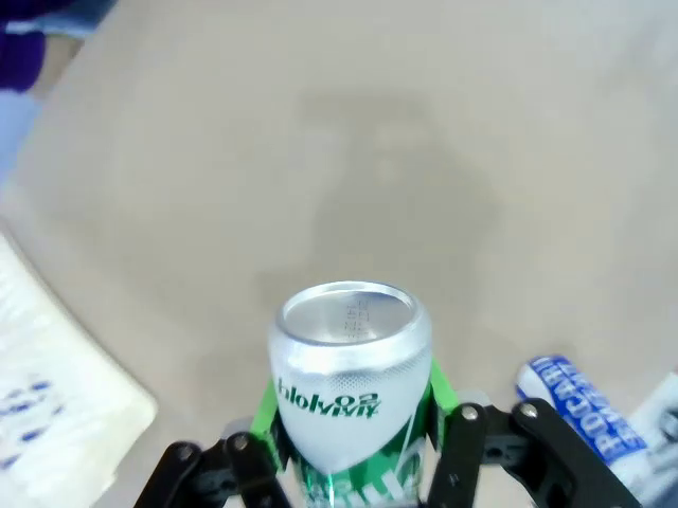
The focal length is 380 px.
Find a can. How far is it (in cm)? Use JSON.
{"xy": [352, 349], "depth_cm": 9.6}
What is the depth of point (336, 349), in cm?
9.7
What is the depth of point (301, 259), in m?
0.26
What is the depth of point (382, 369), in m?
0.10
